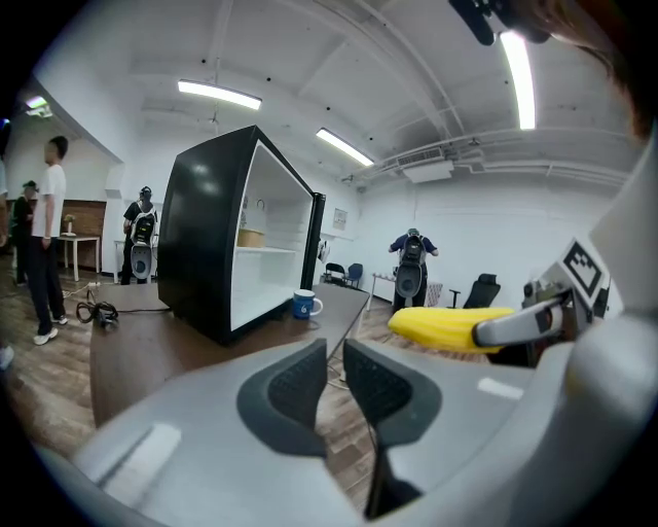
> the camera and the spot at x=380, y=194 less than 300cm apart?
No
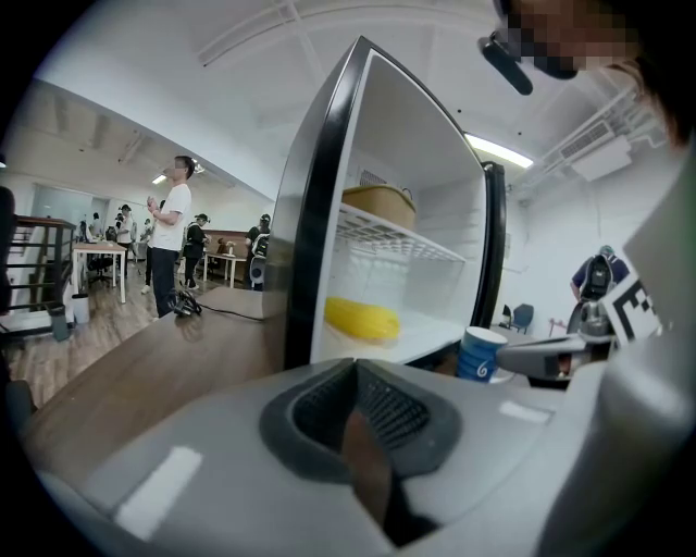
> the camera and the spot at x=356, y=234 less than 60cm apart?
Yes
